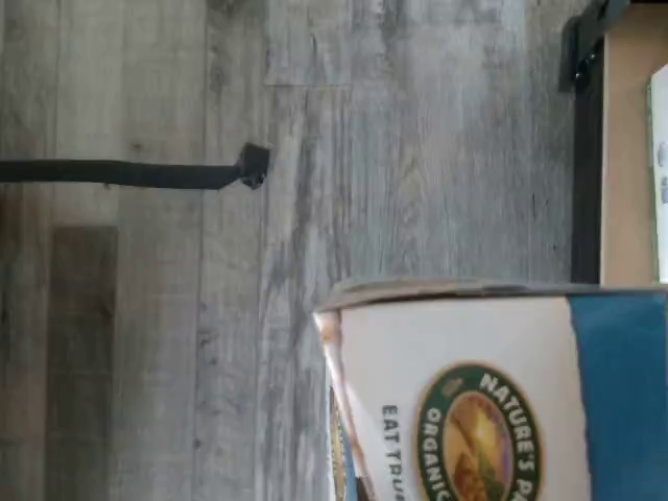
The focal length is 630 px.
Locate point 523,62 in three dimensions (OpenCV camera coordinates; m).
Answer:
(0.135, -0.150, 0.474)

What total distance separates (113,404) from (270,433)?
0.126m

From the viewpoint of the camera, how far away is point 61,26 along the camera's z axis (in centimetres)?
51.3

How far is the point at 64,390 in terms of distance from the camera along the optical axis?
0.495m

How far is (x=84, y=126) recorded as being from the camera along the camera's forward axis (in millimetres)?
506

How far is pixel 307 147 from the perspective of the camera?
48.6 centimetres

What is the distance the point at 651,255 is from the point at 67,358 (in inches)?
16.73

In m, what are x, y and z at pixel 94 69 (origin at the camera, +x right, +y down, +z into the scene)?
(-0.199, -0.154, 0.508)

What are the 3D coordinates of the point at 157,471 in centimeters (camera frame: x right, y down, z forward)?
(-14.2, 16.0, 48.3)

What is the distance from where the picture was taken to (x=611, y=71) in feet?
1.274

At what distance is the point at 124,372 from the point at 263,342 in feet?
0.366

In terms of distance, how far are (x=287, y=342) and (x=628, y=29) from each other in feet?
1.021

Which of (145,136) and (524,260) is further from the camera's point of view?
(145,136)

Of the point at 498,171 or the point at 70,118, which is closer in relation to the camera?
the point at 498,171

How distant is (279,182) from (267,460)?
0.695ft

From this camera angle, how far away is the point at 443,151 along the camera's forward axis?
47.6 cm

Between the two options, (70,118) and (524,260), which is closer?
(524,260)

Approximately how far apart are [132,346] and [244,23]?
0.267 m

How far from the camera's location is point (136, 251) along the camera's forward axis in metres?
0.495

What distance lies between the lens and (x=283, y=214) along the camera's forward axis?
1.591 feet

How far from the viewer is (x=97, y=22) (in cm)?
51.0
